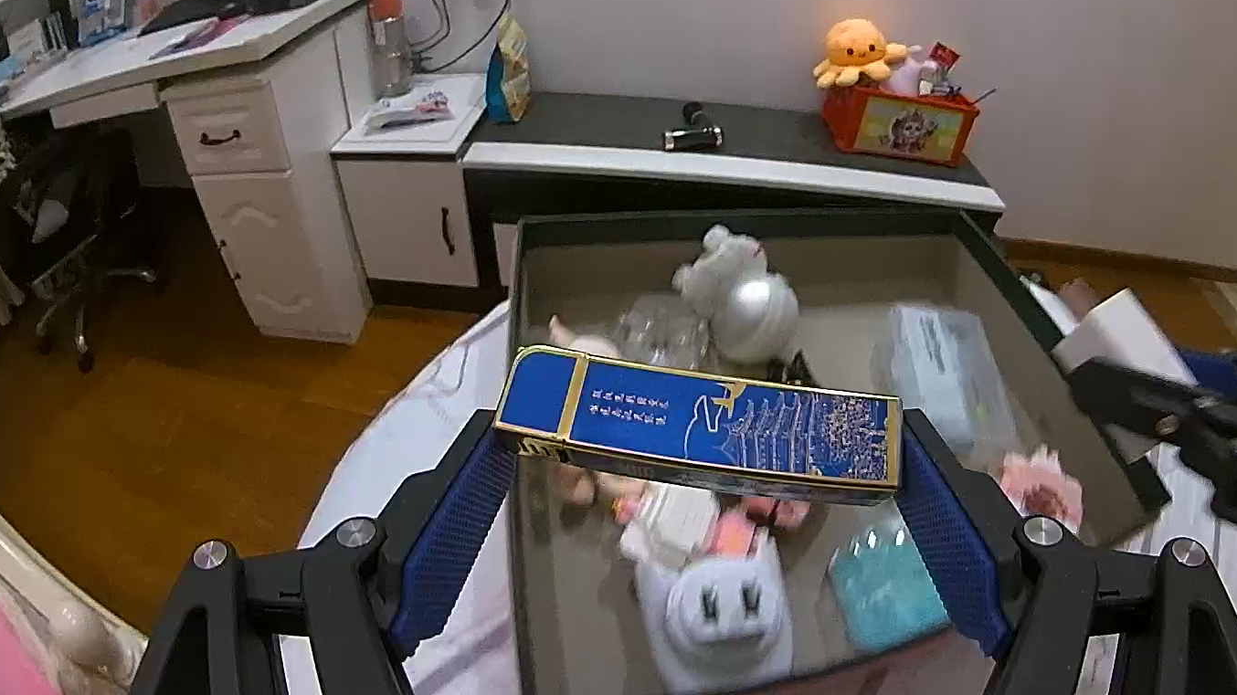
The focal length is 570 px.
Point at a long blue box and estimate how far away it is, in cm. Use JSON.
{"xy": [698, 427], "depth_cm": 10.1}
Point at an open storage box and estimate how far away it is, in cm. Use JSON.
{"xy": [981, 236], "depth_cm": 32.6}
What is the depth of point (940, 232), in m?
0.35
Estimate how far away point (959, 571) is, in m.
0.07
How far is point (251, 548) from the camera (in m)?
0.71
